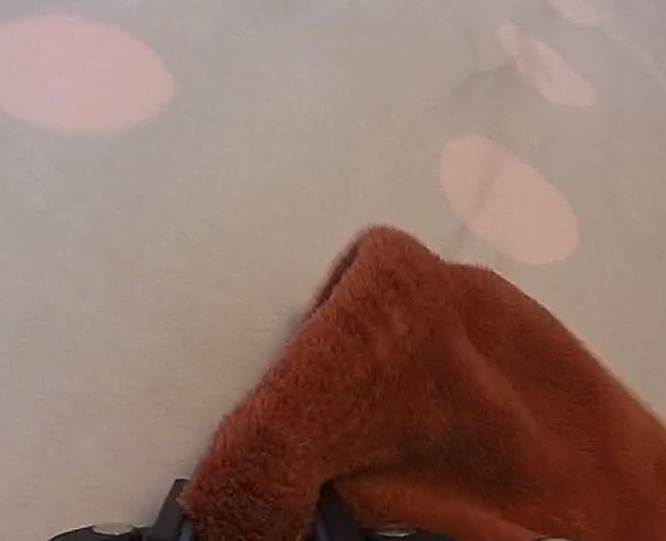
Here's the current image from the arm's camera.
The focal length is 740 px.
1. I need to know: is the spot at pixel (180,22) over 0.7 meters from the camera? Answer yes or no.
no
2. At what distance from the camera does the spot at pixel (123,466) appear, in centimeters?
~18.5 centimeters
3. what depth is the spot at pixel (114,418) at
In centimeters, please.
~19.2 centimeters
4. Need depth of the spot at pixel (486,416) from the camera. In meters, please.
~0.179 meters
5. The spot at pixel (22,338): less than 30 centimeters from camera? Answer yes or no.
yes
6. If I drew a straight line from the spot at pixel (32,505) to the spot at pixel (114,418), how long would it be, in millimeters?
~34 millimeters
